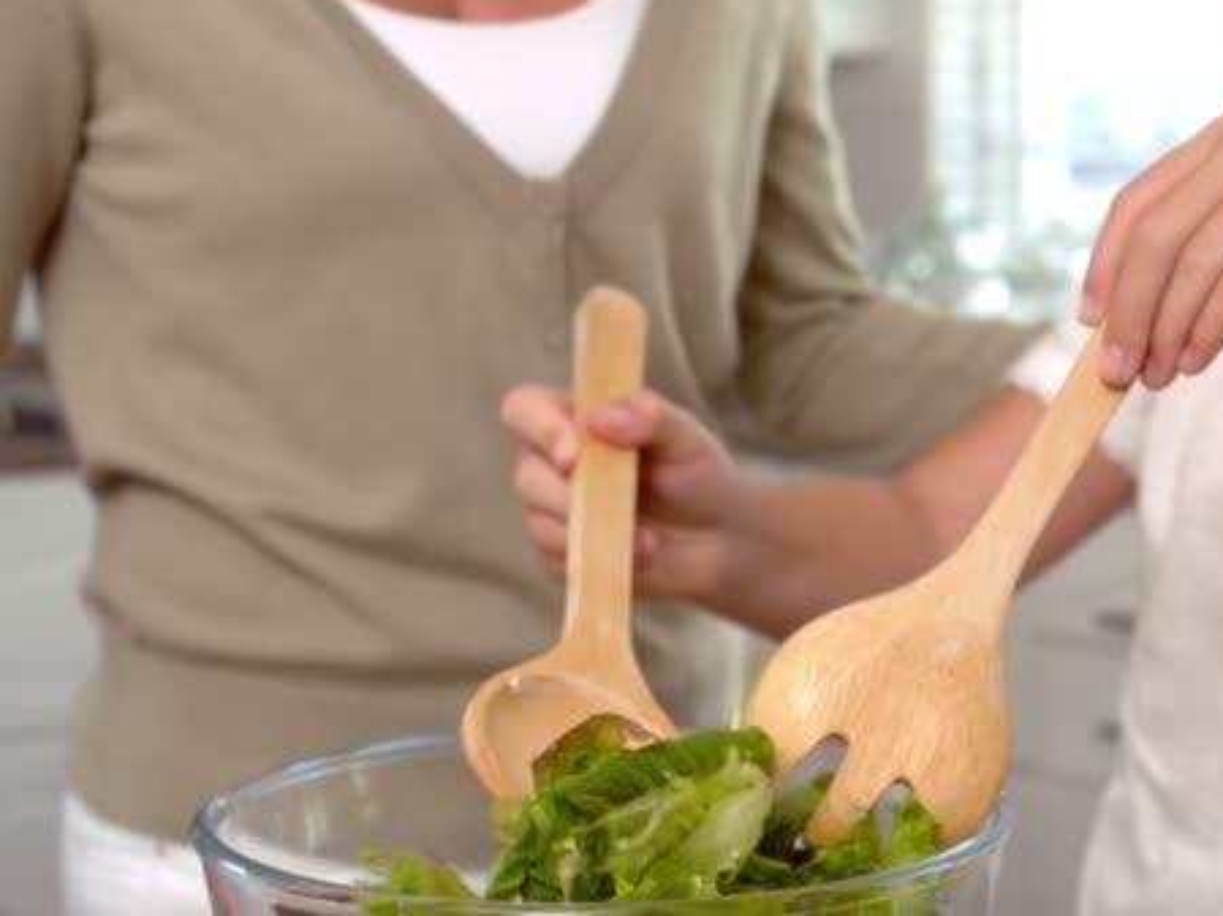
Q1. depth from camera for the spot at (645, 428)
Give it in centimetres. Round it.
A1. Approximately 145 centimetres.

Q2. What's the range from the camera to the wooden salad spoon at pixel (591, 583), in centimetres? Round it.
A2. Approximately 137 centimetres.

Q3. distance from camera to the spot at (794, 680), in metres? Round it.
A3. Approximately 1.26 metres.

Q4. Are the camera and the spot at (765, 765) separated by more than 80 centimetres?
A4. Yes.

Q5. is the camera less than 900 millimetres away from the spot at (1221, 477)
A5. No.

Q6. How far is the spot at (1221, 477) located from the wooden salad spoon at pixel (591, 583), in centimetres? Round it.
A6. Approximately 30 centimetres.

